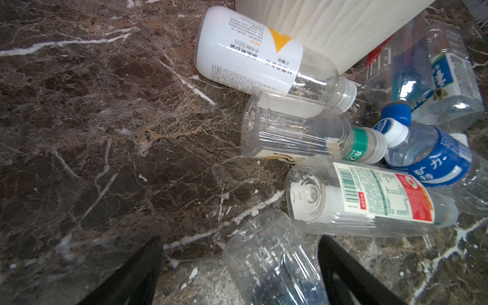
Suppose we store range-from-camera for the blue-labelled bottle at 424,153 and the white bottle at 344,198. Which gets the minimum of the two ranges, the white bottle at 344,198 or the blue-labelled bottle at 424,153?
the white bottle
In the camera image, which one lacks the other on its left side: the white bottle at 344,198 or the blue-labelled bottle at 424,153?
the white bottle
If the blue-labelled bottle at 424,153 and the white-labelled bottle at 248,57 are sorted by x with reverse=False, which ends up last, the blue-labelled bottle at 424,153 or the white-labelled bottle at 248,57?
the blue-labelled bottle
To stretch a string straight from the camera to one object, which needs the shorter string, the blue-labelled bottle at 424,153 or the white bottle at 344,198?
the white bottle
If the robot exchanged the positions of the white bottle at 344,198 and the white-labelled bottle at 248,57, would the white-labelled bottle at 248,57 appear on the right or left of the white bottle at 344,198?
right
When a scanner sweeps this picture from top to bottom, does it reach the white-labelled bottle at 248,57 later than the blue-labelled bottle at 424,153?
no
